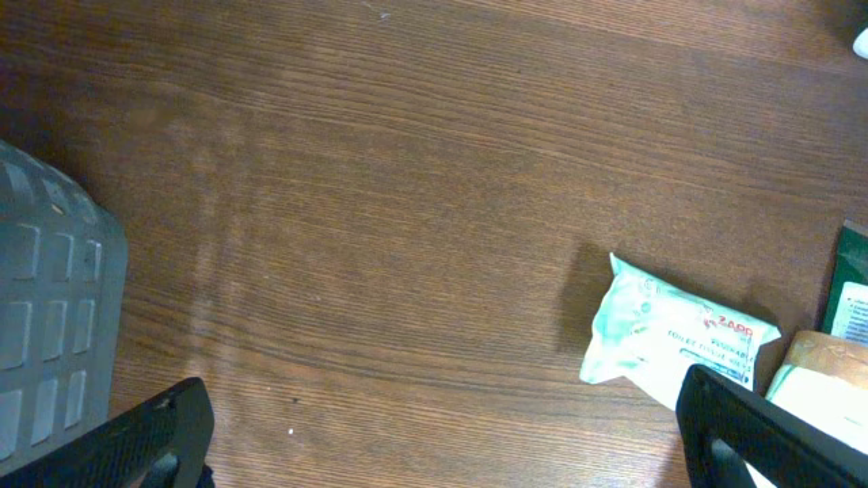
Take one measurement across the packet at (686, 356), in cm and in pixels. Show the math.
True span: about 10.3 cm
Edge pixels: (596, 316), (752, 386)
Span in the image = sqrt((752 - 596)^2 + (386 - 316)^2) = 171 px
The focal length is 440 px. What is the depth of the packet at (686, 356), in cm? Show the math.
Depth = focal length * true span / span in the image = 440 * 10.3 / 171 = 26.5 cm
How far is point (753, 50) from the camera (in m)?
0.330
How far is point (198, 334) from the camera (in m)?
0.281
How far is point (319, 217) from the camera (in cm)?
29.6
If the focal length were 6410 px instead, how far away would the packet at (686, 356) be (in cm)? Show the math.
Depth = focal length * true span / span in the image = 6410 * 10.3 / 171 = 386.1 cm
